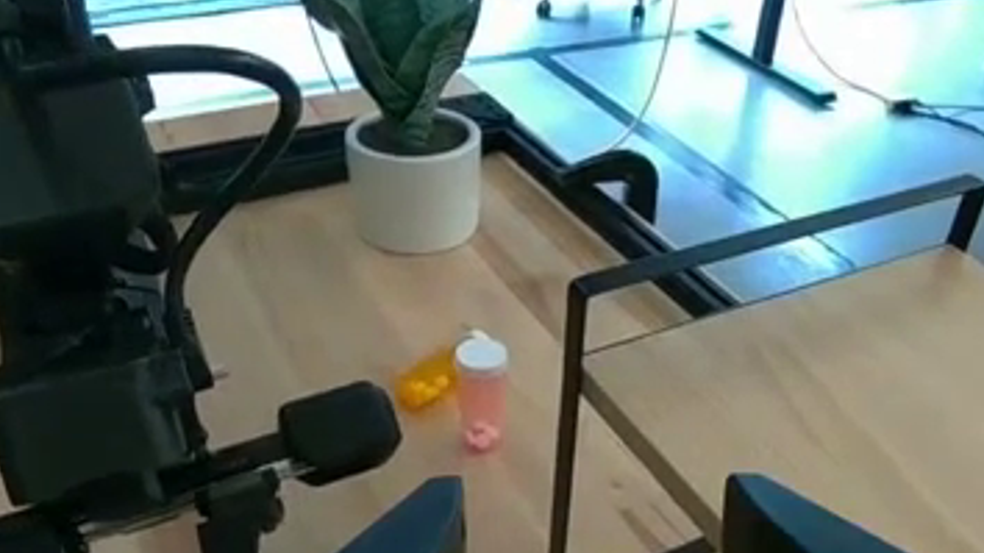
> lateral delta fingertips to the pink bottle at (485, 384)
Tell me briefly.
Close to 0.032 metres to the left.
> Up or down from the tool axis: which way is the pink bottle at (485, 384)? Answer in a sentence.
It's down.
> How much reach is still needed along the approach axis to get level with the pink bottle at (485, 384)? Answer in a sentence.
I'd say 0.339 metres.
